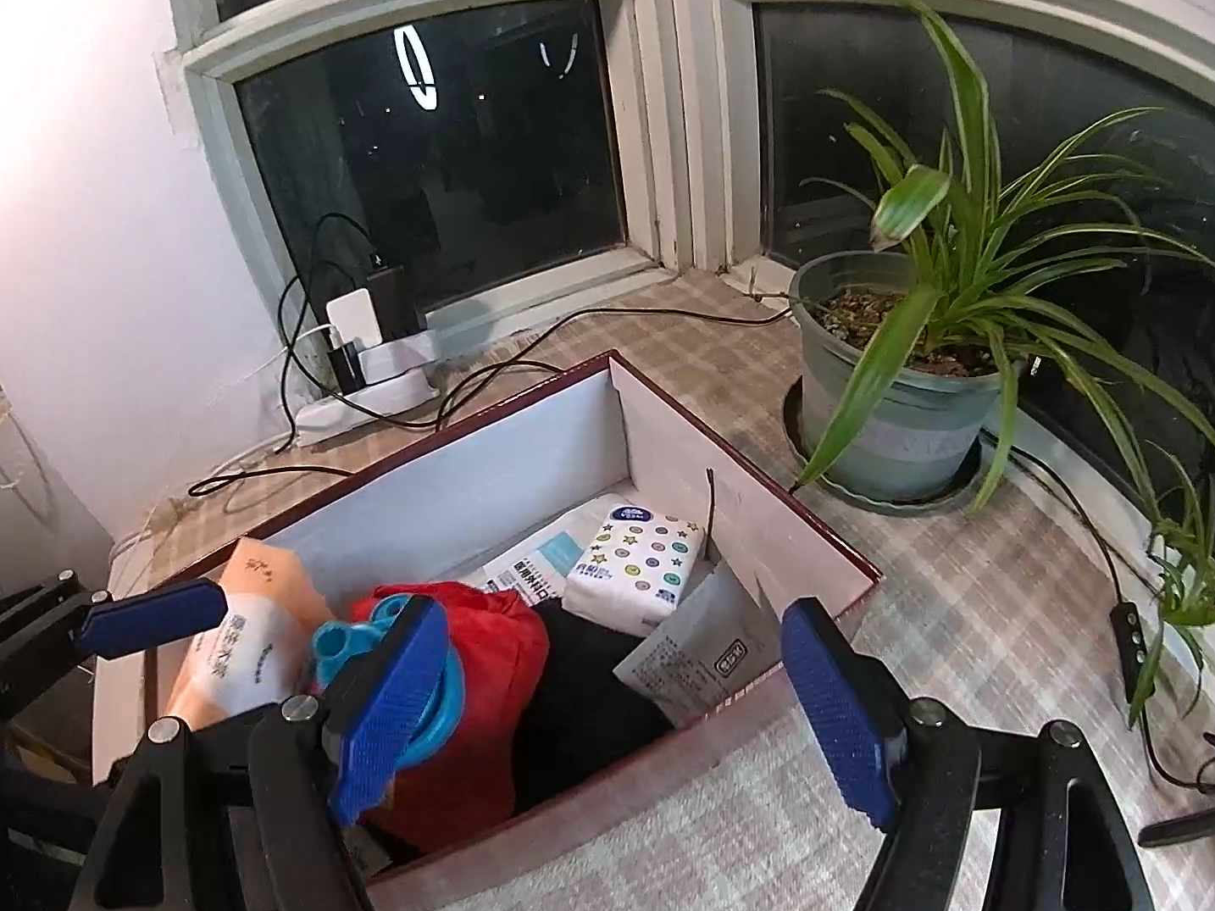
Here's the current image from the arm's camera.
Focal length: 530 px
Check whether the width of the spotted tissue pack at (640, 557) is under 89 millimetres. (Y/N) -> Y
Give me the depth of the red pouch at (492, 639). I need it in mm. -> 189 millimetres
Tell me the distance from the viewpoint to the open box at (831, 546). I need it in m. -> 0.181 metres
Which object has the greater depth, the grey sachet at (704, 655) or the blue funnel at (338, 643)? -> the grey sachet
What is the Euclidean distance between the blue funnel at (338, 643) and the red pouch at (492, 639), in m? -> 0.061 metres
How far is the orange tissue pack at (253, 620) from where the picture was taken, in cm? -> 17.6 centimetres
